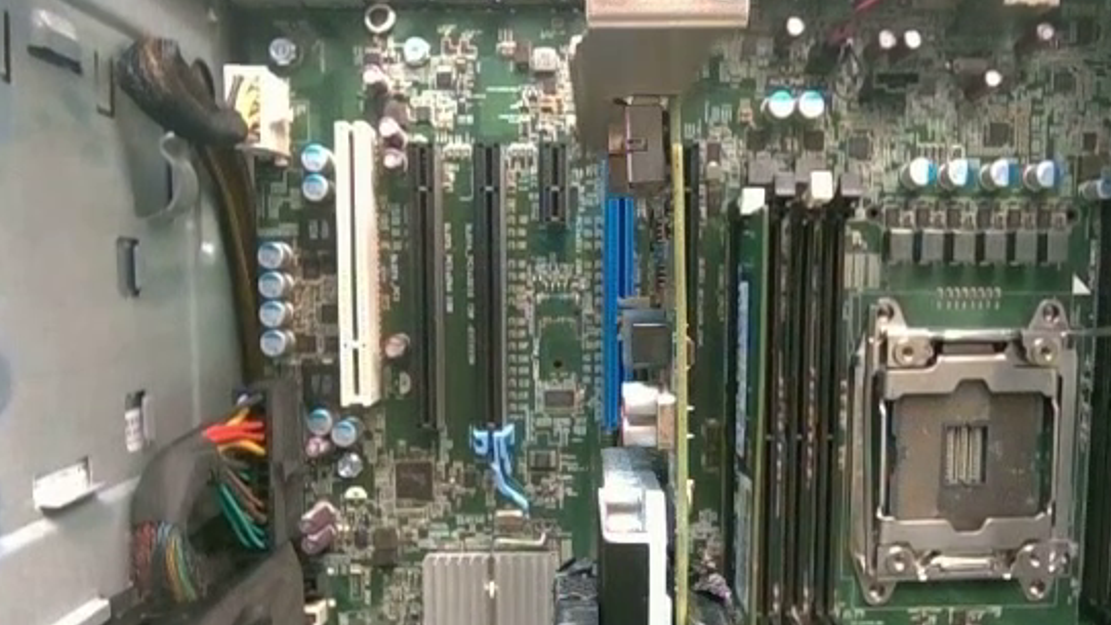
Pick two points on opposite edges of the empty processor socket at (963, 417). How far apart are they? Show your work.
Physical size: about 8.3 cm
Edges: (962, 577), (965, 330)
Size in pixels = sqrt((965 - 962)^2 + (577 - 330)^2) = 247 px
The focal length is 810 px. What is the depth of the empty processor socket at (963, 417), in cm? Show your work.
Depth = focal length * physical size / size in pixels = 810 * 8.3 / 247 = 27.2 cm
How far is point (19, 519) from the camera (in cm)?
15.9
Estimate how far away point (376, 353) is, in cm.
25.4
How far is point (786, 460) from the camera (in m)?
0.264
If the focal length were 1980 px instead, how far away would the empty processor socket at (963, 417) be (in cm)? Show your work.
Depth = focal length * physical size / size in pixels = 1980 * 8.3 / 247 = 66.5 cm
